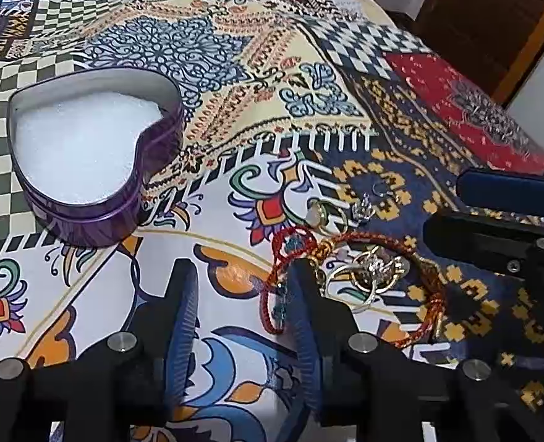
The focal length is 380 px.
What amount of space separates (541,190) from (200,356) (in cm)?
15.1

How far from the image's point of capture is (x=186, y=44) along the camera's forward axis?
0.258 metres

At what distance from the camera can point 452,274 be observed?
16.2cm

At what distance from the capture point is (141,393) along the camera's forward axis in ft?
0.227

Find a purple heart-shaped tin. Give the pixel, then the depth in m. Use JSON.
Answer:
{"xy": [95, 219], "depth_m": 0.156}

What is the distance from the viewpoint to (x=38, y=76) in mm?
215

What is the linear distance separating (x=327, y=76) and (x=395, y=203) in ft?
0.348

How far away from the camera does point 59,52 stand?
0.232m

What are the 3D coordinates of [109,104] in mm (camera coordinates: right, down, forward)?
(-90, -64, 191)

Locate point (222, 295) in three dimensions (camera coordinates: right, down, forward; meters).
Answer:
(-0.018, 0.028, 0.137)

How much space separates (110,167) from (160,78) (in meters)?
0.064

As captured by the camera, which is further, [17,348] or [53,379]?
[17,348]

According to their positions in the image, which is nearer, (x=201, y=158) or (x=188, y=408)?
(x=188, y=408)

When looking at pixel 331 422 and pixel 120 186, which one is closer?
pixel 331 422

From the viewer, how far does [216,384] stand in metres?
0.116

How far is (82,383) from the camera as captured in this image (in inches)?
2.54

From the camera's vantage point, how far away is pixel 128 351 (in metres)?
0.076

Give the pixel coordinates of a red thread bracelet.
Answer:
(293,247)

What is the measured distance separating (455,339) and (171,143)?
0.169 meters
